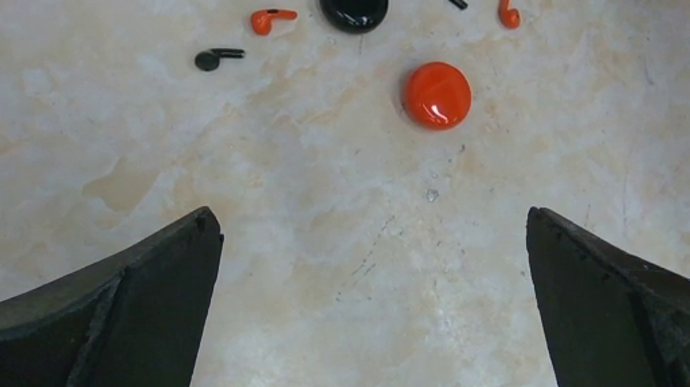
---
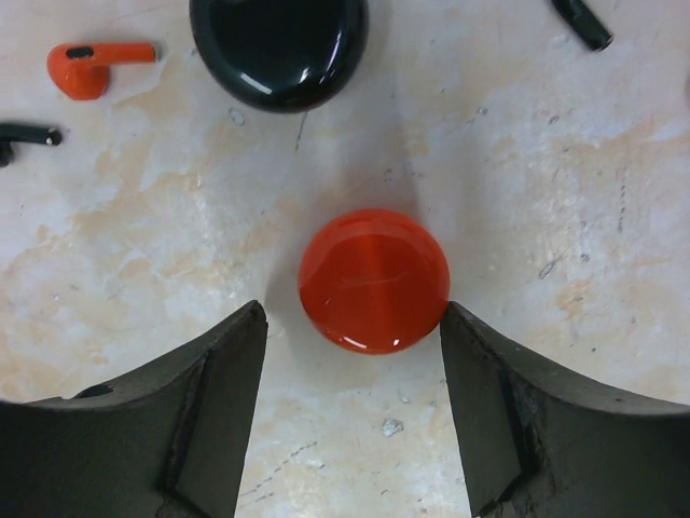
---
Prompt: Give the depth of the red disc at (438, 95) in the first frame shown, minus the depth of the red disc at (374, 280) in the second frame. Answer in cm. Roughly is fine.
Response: 24 centimetres

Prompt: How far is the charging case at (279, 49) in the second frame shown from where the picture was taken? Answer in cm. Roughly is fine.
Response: 11 centimetres

